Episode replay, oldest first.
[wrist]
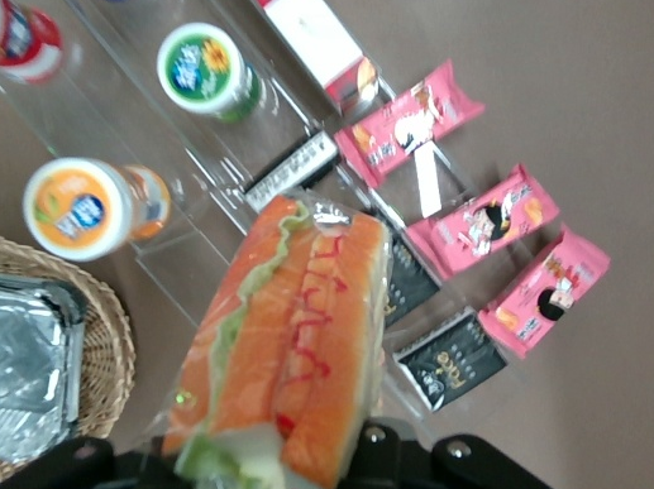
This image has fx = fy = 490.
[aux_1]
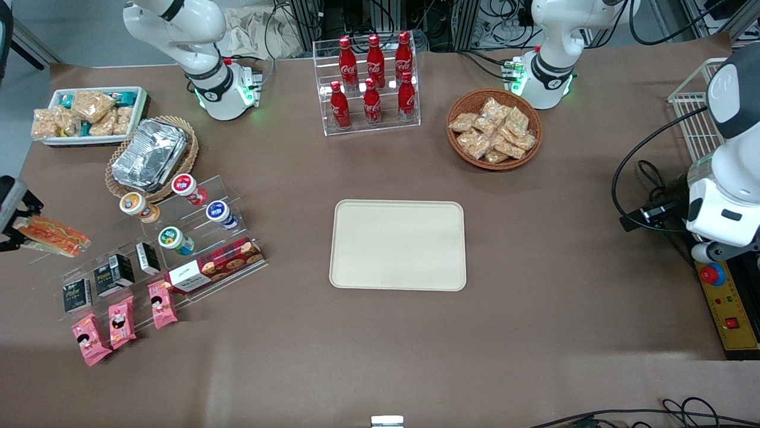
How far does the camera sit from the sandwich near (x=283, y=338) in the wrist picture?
0.116 m
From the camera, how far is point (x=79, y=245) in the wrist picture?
0.263 m
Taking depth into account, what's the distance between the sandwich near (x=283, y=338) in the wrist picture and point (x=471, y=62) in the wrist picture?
0.436 m
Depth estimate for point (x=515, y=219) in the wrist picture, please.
0.423 m
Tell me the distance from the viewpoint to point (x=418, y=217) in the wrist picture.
0.490 m
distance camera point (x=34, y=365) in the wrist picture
0.456 m
